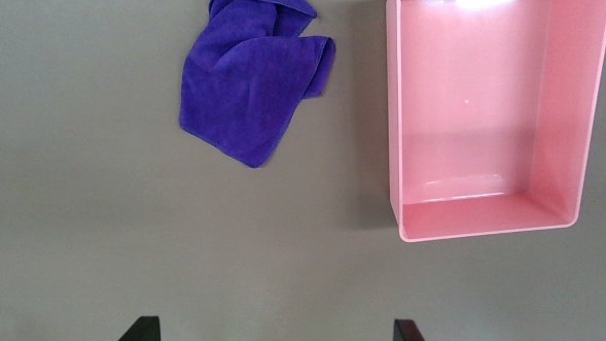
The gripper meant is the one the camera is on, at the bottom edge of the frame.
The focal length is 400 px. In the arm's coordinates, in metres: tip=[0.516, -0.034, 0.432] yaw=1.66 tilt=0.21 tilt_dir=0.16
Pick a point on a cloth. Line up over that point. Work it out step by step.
Cloth: at (250, 69)
Going straight down, the gripper lands at: (291, 126)
Offset right in the image: about -0.051 m
Offset up in the image: about 0.083 m
Image right, in the arm's axes = (cos(yaw), sin(yaw)) = (cos(1.66), sin(1.66)) = (-0.089, 0.996)
Image up, in the arm's axes = (-sin(yaw), cos(yaw)) = (-0.996, -0.089)
Move = offset right * image right + offset up * image up = -0.051 * (-0.089, 0.996) + 0.083 * (-0.996, -0.089) = (-0.078, -0.058) m
New position = tip + move = (0.516, -0.034) + (-0.078, -0.058) = (0.438, -0.092) m
Distance to move = sqrt((-0.078)^2 + (-0.058)^2) = 0.097 m
Lined up before the move (within 0.02 m)? 0.097 >= 0.02, so no
